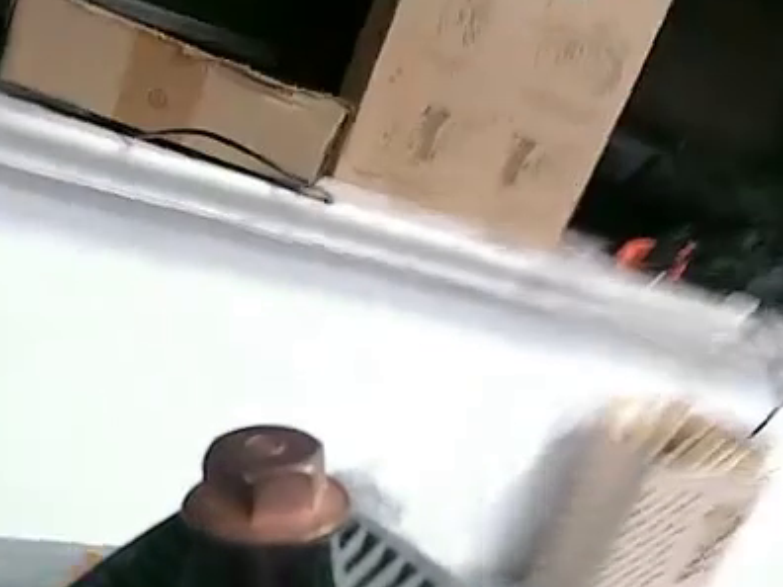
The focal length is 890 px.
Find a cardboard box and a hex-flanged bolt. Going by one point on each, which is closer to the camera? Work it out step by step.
Cardboard box: at (70, 50), depth ≈ 54.5 cm
Hex-flanged bolt: at (267, 493), depth ≈ 11.8 cm
Comparison: 11.8 < 54.5
Answer: hex-flanged bolt
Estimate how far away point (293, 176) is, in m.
0.572
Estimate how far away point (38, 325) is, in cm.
52.1
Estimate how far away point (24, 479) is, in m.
0.556
